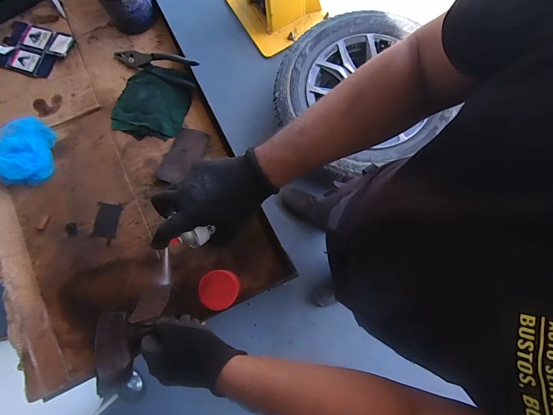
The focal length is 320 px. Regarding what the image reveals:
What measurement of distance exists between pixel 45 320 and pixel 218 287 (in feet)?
1.06

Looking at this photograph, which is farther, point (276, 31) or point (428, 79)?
point (276, 31)

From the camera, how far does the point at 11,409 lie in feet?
2.80

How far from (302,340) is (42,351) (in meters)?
0.96

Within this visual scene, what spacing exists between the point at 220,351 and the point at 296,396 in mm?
111

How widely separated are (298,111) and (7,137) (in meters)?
0.90

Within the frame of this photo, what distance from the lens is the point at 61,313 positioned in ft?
1.93

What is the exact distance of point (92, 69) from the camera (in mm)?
686

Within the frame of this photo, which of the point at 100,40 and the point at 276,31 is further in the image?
the point at 276,31

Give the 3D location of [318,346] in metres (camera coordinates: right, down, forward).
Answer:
(0.169, 0.560, 1.298)

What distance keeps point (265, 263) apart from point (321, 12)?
4.888 ft

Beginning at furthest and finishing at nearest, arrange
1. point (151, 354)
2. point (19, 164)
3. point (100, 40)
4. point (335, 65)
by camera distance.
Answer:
point (335, 65) → point (100, 40) → point (19, 164) → point (151, 354)

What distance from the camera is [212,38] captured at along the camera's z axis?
1592 millimetres

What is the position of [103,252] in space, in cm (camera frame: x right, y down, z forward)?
(-32.5, 8.5, 60.5)

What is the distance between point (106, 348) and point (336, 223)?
0.44m

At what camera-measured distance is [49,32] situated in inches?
27.74

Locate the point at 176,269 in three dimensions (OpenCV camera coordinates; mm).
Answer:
(-176, 108, 566)

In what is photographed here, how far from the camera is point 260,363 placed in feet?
1.24

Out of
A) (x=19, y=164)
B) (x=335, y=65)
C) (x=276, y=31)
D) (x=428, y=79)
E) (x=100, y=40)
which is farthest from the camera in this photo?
(x=276, y=31)

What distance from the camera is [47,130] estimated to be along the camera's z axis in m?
0.65

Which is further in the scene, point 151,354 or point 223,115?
point 223,115

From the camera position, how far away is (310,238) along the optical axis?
4.430 feet

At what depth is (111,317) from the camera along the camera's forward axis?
21.63 inches
